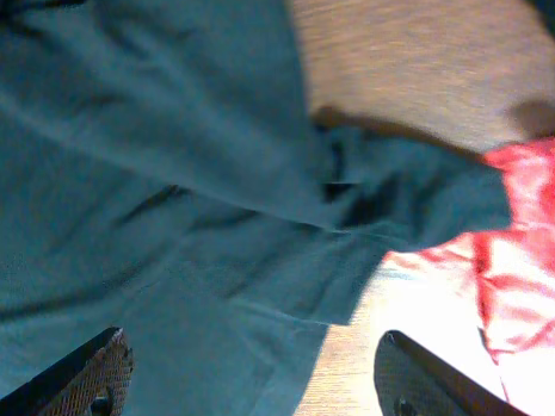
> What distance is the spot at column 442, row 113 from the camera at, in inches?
I'd say 10 inches.
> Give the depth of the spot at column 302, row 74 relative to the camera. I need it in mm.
Its depth is about 268 millimeters.
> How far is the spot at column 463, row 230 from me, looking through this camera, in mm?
The spot at column 463, row 230 sits about 258 millimeters away.
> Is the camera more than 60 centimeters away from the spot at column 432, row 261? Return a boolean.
false
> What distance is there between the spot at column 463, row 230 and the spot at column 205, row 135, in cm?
About 19 centimeters apart.
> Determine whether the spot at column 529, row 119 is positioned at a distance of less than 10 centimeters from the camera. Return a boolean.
false
